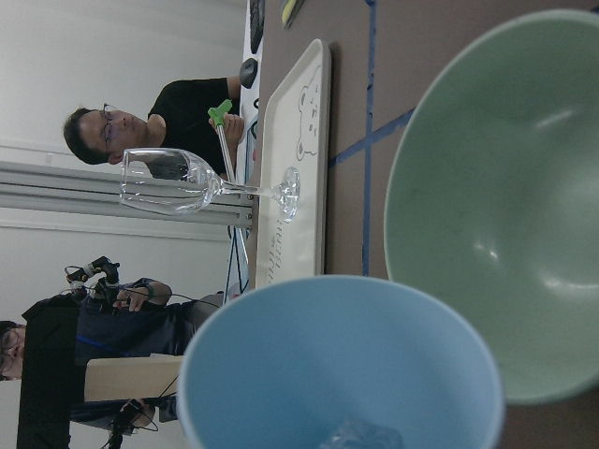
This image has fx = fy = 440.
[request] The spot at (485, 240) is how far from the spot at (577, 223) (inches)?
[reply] 1.7
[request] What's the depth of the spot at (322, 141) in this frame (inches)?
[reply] 16.0
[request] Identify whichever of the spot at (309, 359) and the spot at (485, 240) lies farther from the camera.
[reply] spot at (485, 240)
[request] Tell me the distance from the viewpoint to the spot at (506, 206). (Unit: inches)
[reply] 7.9
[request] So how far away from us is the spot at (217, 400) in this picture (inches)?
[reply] 5.8
